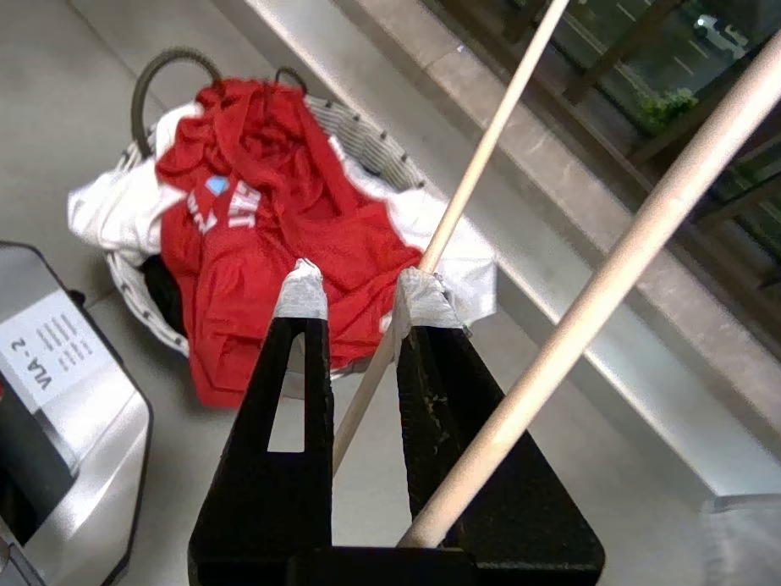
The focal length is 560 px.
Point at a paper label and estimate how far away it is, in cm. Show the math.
Location: (46, 348)
Opposite edges: (5, 375), (88, 324)
Apparent size = √((88 − 5)² + (375 − 324)²) = 97 px
True size ≈ 9.8 cm
Depth = focal length × true size ÷ apparent size = 560 × 9.8 ÷ 97 = 56.6 cm
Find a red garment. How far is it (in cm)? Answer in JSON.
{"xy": [275, 210], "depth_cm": 54.7}
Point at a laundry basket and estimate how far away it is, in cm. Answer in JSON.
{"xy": [365, 140], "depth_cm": 69.2}
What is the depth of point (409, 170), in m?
0.67
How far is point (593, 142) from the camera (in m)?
0.79
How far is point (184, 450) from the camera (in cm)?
81.5
